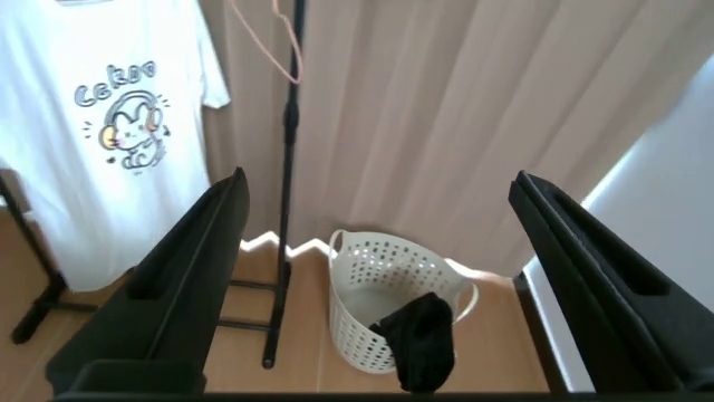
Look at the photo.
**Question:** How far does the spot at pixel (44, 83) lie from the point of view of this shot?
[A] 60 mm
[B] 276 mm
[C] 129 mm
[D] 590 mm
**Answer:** [D]

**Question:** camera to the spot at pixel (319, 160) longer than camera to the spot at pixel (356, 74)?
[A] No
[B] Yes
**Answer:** [B]

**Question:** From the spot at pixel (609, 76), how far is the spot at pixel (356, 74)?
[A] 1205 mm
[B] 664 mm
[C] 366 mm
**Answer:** [B]

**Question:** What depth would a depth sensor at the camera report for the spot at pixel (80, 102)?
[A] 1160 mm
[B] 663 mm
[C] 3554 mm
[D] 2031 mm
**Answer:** [B]

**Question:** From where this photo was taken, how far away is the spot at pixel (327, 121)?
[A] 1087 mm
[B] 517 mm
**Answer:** [A]

